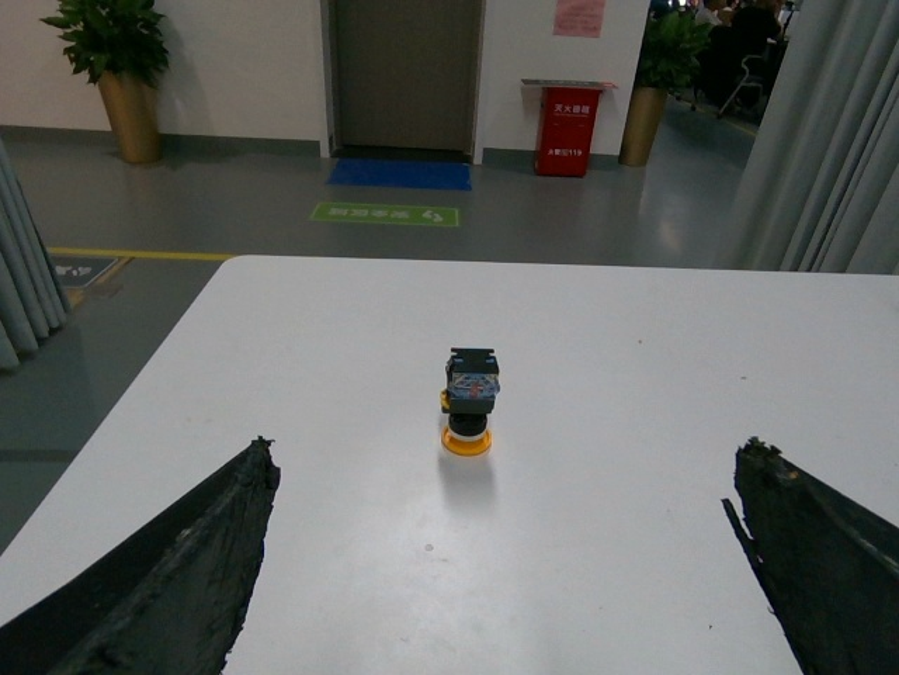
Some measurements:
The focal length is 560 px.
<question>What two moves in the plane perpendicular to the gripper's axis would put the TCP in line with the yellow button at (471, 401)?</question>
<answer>Right 0.3 inches, then down 6.2 inches.</answer>
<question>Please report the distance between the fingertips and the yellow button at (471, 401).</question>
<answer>Roughly 11.3 inches.</answer>
